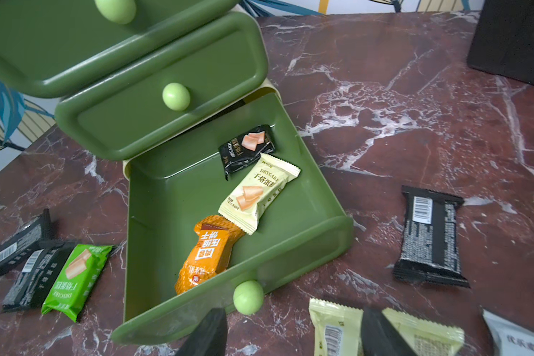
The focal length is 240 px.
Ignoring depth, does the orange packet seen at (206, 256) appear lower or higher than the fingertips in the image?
higher

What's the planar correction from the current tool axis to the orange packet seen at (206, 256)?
8.4 cm left and 7.4 cm down

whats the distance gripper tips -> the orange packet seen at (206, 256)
around 16.0 cm

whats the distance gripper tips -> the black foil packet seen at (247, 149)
around 23.2 cm

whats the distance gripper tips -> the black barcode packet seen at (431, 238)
around 16.4 cm

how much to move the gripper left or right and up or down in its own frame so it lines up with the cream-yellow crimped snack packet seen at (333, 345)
2.8 cm right and 8.8 cm down

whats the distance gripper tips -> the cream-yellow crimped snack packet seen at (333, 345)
around 10.2 cm

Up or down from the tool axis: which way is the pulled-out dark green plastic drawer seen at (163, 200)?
down

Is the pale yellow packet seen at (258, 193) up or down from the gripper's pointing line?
down

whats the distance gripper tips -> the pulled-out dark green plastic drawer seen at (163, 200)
around 27.1 cm

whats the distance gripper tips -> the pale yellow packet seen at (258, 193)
around 17.9 cm

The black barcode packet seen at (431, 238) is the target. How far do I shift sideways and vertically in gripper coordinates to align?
11.9 cm right and 4.5 cm down

